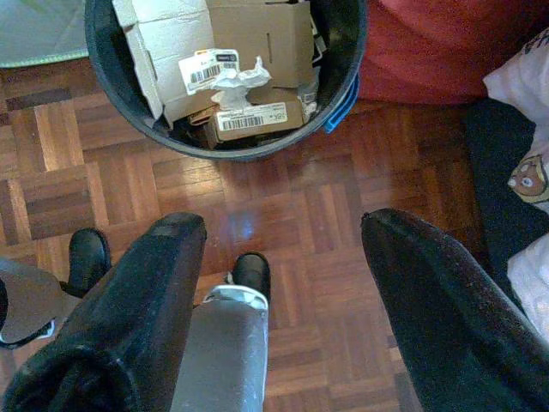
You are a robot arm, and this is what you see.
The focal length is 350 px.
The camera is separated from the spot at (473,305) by 0.06m.
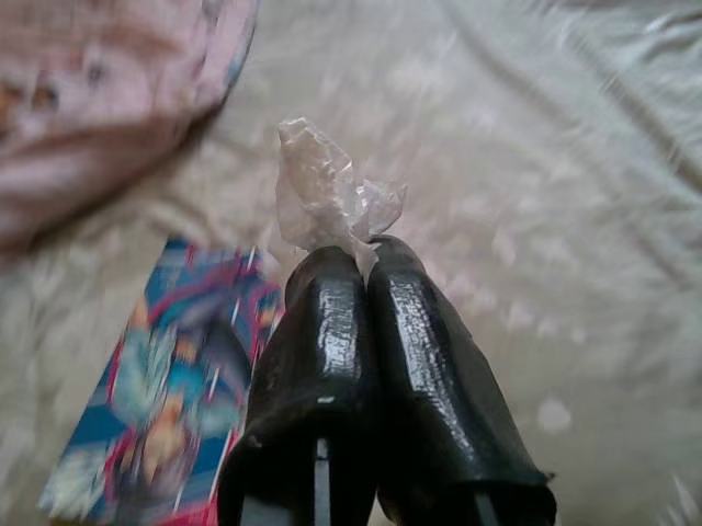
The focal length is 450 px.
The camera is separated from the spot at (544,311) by 0.34m.
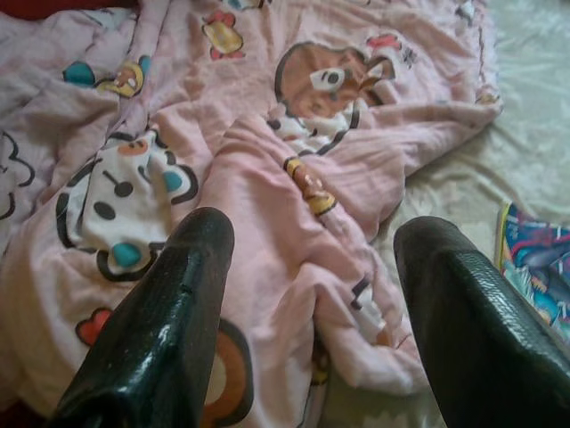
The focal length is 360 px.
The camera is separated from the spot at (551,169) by 0.53m.
